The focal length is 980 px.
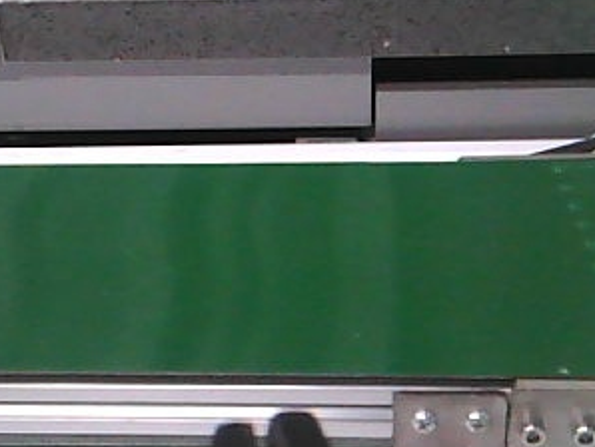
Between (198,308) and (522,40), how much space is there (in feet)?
1.02

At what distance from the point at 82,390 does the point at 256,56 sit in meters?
0.32

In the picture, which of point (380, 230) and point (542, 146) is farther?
point (542, 146)

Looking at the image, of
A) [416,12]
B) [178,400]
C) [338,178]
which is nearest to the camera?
[178,400]

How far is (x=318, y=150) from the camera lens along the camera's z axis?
0.60m

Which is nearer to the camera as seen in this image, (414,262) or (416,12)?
(414,262)

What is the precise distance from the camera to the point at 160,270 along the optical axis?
0.35 metres

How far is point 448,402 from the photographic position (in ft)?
0.96

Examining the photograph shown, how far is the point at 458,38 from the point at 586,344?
294 millimetres

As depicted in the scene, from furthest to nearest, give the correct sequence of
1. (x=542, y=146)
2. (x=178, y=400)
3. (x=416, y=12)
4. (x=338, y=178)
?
(x=542, y=146)
(x=416, y=12)
(x=338, y=178)
(x=178, y=400)

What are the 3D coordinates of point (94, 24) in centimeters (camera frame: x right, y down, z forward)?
(-11.8, -11.6, 56.9)

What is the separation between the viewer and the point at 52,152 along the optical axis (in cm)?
60.8

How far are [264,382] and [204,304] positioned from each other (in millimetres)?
46

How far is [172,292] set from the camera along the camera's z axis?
1.108ft

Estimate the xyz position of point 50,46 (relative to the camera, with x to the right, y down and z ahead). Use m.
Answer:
(-0.146, -0.104, 0.577)

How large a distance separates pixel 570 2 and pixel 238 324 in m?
0.33

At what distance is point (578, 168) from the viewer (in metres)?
0.41

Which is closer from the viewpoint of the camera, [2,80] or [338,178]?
[338,178]

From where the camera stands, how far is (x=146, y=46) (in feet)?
1.88

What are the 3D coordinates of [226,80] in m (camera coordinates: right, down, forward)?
(-0.043, -0.087, 0.595)

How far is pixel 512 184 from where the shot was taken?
0.40 metres

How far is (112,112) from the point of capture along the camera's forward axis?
0.61m

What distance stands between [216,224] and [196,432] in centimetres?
9.8
